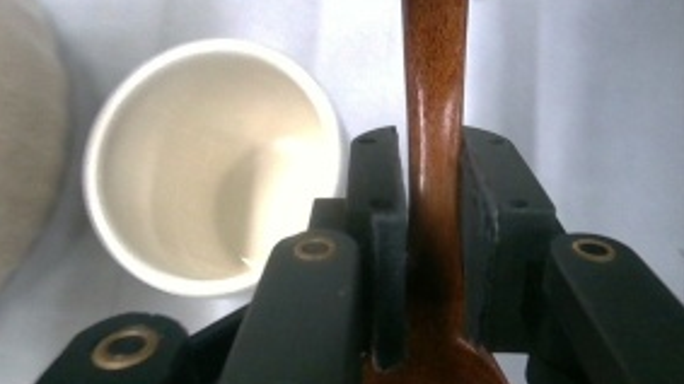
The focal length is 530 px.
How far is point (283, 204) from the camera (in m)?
0.192
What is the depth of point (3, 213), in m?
0.161
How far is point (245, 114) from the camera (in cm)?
16.5
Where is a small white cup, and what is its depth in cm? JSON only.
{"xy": [213, 158], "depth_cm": 17.5}
